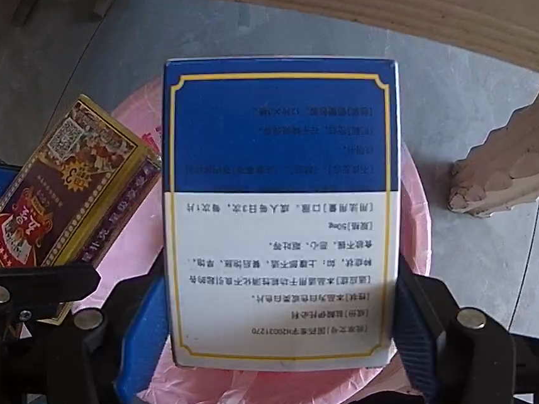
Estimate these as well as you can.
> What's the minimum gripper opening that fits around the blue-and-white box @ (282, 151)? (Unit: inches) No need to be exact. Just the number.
2
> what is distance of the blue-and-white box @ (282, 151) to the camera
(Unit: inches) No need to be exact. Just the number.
4
